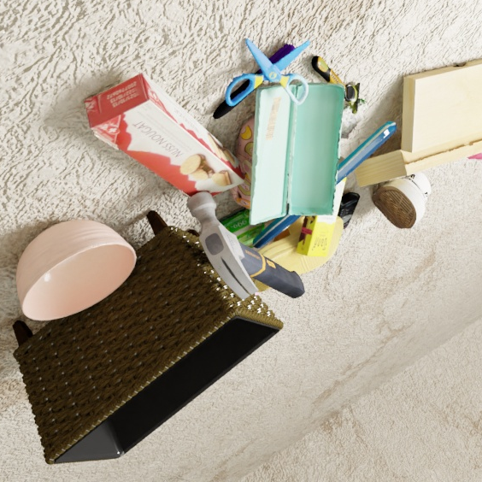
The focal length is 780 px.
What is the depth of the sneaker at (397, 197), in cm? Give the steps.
Edge pixels: (371, 194), (429, 194)
Actual size across the line of sight ~ 10.5 cm
Size in pixels = 429 - 371 = 58 px
Distance = focal length * actual size / size in pixels = 780 * 10.5 / 58 = 141.2 cm
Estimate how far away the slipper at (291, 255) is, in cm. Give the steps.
Edge pixels: (254, 280), (338, 245)
Actual size across the line of sight ~ 15.5 cm
Size in pixels = sqrt((338 - 254)**2 + (280 - 245)**2) = 91 px
Distance = focal length * actual size / size in pixels = 780 * 15.5 / 91 = 132.9 cm
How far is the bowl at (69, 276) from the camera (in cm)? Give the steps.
Edge pixels: (16, 267), (134, 267)
Actual size across the line of sight ~ 14.7 cm
Size in pixels = 134 - 16 = 118 px
Distance = focal length * actual size / size in pixels = 780 * 14.7 / 118 = 97.2 cm
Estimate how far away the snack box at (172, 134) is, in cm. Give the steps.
Edge pixels: (104, 90), (221, 192)
Actual size across the line of sight ~ 18.5 cm
Size in pixels = sqrt((221 - 104)**2 + (192 - 90)**2) = 155 px
Distance = focal length * actual size / size in pixels = 780 * 18.5 / 155 = 93.1 cm
